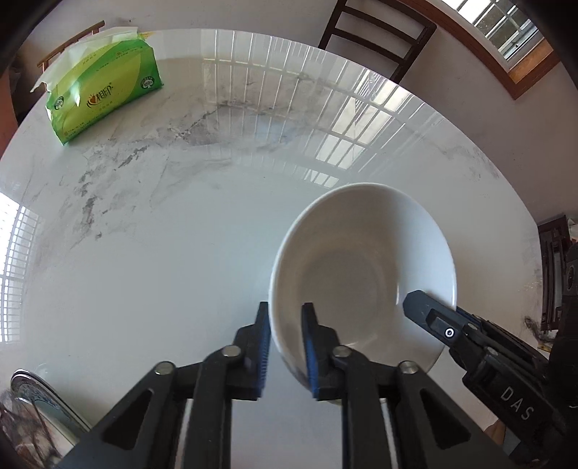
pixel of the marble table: (163, 223)
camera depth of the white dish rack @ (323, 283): white dish rack not found
